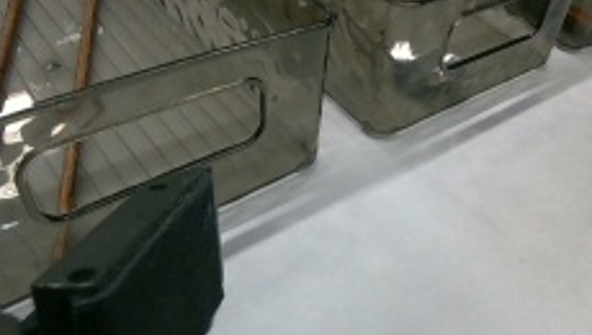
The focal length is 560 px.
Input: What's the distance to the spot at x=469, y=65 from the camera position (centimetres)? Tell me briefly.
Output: From the viewpoint of this photo, the spot at x=469, y=65 is 28.5 cm away.
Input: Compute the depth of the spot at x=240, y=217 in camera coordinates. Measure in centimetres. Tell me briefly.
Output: Seen from the camera, the spot at x=240, y=217 lies at a depth of 24.0 cm.
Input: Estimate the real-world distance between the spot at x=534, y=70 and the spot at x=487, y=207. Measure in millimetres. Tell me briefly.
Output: The spot at x=487, y=207 lies at a distance from the spot at x=534, y=70 of about 134 mm.
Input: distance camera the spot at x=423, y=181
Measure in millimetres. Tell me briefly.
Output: From where the picture was taken, the spot at x=423, y=181 is about 260 mm away.
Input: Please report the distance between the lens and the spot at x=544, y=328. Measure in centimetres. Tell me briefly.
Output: In this image, the depth of the spot at x=544, y=328 is roughly 20.4 cm.
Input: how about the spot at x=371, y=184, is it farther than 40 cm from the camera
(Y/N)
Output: N
